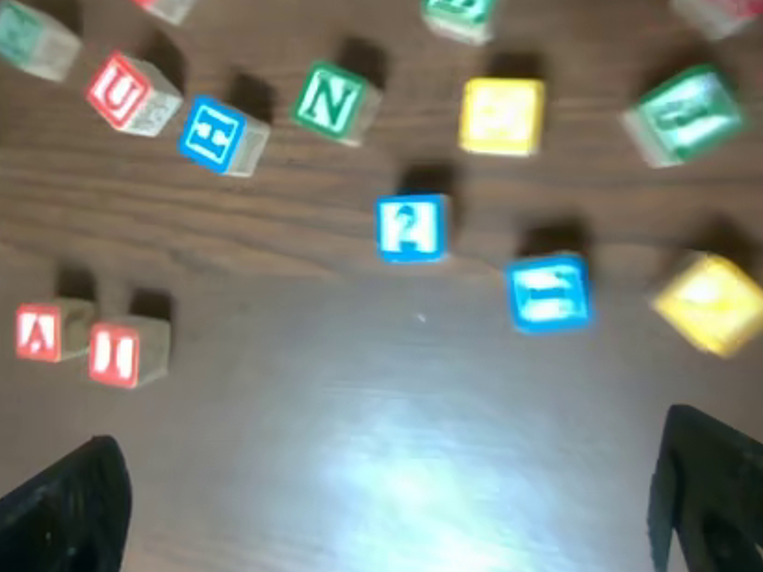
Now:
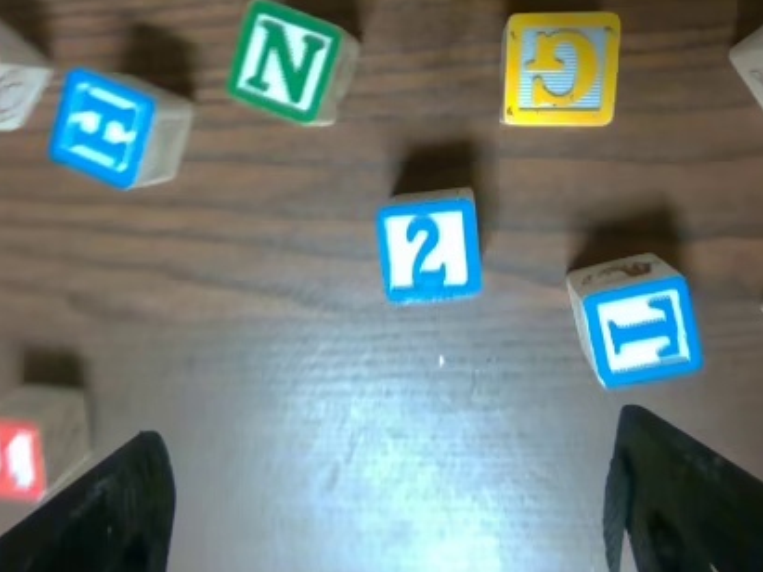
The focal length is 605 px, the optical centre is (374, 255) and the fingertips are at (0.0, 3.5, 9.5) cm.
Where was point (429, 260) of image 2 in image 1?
[409, 234]
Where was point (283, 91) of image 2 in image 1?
[325, 119]
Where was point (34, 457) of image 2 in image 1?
[132, 358]
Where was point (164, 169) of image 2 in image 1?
[246, 167]
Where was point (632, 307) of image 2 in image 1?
[542, 276]
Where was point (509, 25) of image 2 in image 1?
[468, 84]
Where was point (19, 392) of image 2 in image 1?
[126, 317]
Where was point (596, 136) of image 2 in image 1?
[532, 165]
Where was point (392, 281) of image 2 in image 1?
[383, 246]
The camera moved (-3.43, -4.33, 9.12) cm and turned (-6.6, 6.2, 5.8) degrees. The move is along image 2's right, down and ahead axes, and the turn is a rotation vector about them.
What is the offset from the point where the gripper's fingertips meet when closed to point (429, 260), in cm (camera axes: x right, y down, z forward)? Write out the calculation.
Same point in image 1: (409, 234)
Lens distortion: small
Corrected for the turn = (409, 234) rotated by (6.6, -6.2, -5.8) degrees = (338, 164)
Parallax in y = 164 - 260 = -96 px
Pixels from centre = 164 - 255 = -91 px
Depth = (focal length × move down - pixels from centre × move ahead) / parallax = (605 × (-4.33) - (-91) × 9.12) / (-96) = (-2619.65 - (-829.92)) / (-96) = -1789.73 / (-96) = 18.6 cm
Right of the camera = (x - centre x) × depth / focal length = (429 - 374) × 18.6 / 605 = 1.7 cm
Down from the camera = (y - centre y) × depth / focal length = (260 - 255) × 18.6 / 605 = 0.2 cm
Offset = (right, down, depth) - fingertips = (1.7, 0.2, 18.6) - (0.0, 3.5, 9.5) = (1.7, -3.3, 9.1) cm
If I closed now, would that point be between the fingertips? no
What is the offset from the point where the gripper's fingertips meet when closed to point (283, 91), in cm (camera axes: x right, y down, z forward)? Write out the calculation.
Same point in image 1: (325, 119)
Lens distortion: small
Corrected for the turn = (325, 119) rotated by (6.6, -6.2, -5.8) degrees = (238, 50)
Parallax in x = 238 - 283 = -45 px
Pixels from centre = 238 - 374 = -136 px
Depth = (focal length × move right - pixels from centre × move ahead) / parallax = (605 × (-3.43) - (-136) × 9.12) / (-45) = (-2075.15 - (-1240.32)) / (-45) = -834.83 / (-45) = 18.6 cm
Right of the camera = (x - centre x) × depth / focal length = (283 - 374) × 18.6 / 605 = -2.8 cm
Down from the camera = (y - centre y) × depth / focal length = (91 - 255) × 18.6 / 605 = -5.0 cm
Offset = (right, down, depth) - fingertips = (-2.8, -5.0, 18.6) - (0.0, 3.5, 9.5) = (-2.8, -8.5, 9.1) cm
If I closed now, would that point be between the fingertips? no
